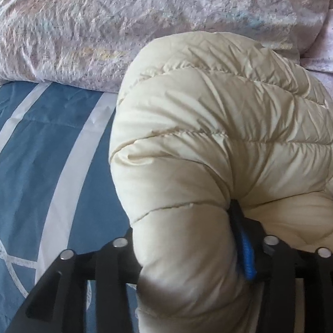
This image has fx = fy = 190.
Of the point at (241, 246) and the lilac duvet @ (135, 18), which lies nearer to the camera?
point at (241, 246)
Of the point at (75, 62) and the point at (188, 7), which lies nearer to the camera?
point at (188, 7)
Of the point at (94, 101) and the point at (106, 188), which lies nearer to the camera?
point at (106, 188)
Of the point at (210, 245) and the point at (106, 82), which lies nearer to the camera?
point at (210, 245)
